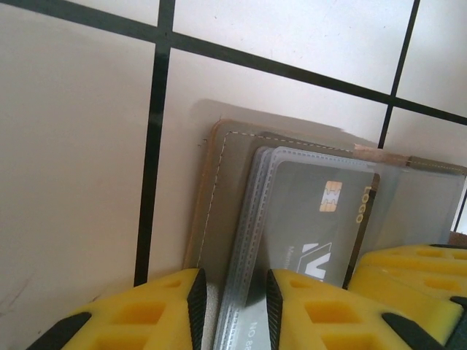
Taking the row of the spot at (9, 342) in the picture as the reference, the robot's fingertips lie above it.
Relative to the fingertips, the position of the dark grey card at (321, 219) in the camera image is higher.
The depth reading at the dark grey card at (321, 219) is 10.2 cm.
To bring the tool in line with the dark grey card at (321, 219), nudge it right.
